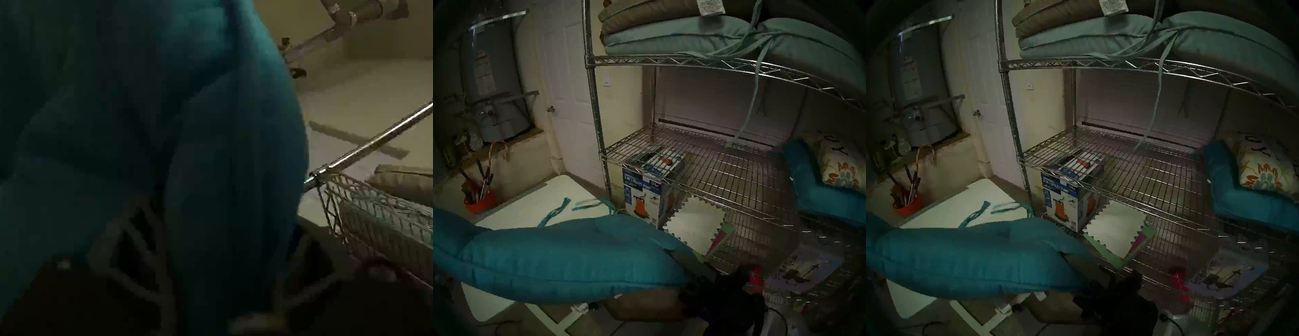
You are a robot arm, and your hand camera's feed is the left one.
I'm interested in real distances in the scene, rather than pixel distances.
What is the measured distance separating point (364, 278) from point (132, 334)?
5.2cm

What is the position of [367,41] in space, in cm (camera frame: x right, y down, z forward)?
(136.0, -111.2, 277.3)

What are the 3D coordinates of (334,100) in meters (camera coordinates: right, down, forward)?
(0.876, -0.487, 2.385)

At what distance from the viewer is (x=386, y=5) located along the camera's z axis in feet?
7.399

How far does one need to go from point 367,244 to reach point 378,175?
0.145 meters

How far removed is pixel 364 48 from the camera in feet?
9.379

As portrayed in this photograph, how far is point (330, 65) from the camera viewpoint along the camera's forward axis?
3048 millimetres

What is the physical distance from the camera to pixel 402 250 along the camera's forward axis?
550mm

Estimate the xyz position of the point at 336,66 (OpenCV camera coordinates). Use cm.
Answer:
(114.9, -94.4, 303.7)

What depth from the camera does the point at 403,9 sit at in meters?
2.263

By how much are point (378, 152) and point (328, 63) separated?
167.0 centimetres

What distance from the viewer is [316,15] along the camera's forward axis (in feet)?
9.439

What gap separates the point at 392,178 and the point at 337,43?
2.761 metres

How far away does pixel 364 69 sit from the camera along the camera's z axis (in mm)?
2724

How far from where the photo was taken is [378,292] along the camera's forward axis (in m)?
0.073

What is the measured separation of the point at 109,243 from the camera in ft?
0.288

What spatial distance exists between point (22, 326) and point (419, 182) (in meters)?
0.670

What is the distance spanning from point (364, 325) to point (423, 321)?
0.013 m
